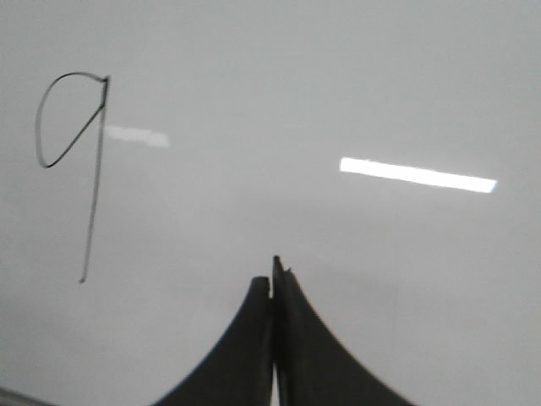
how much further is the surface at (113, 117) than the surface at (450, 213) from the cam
around 71 mm
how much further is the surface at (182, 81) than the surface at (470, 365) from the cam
around 53 mm
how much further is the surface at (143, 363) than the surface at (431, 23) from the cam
around 70 mm
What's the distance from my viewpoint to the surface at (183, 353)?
around 393 mm
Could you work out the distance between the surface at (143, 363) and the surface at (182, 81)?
around 269 mm
